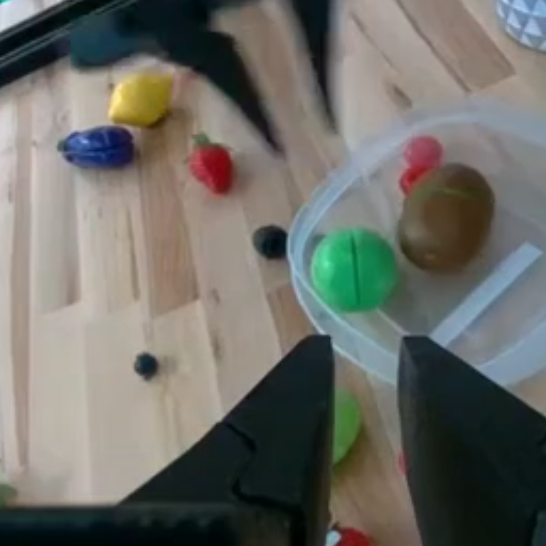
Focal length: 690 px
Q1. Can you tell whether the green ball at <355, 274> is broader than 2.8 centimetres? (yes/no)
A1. yes

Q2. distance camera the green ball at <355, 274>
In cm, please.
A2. 37.4 centimetres

